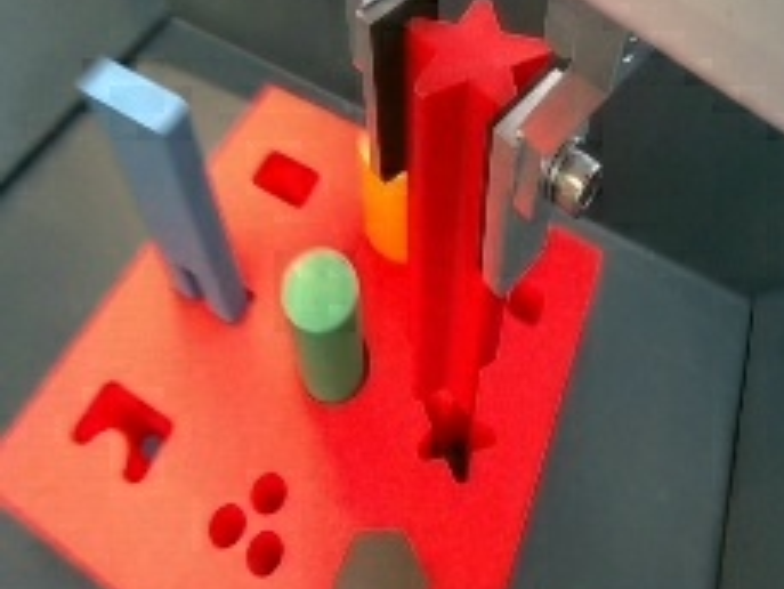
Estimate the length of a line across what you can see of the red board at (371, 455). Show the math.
True size ≈ 23.2 cm
Edges: (96, 314), (522, 533)
Size in pixels = √((522 - 96)² + (533 - 314)²) = 479 px
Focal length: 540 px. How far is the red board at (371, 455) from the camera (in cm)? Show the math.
Depth = focal length × true size / size in pixels = 540 × 23.2 / 479 = 26.2 cm
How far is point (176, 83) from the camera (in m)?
0.426
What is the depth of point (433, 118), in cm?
12.6
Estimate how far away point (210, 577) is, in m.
0.228
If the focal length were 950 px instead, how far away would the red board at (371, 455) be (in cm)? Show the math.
Depth = focal length × true size / size in pixels = 950 × 23.2 / 479 = 46.0 cm
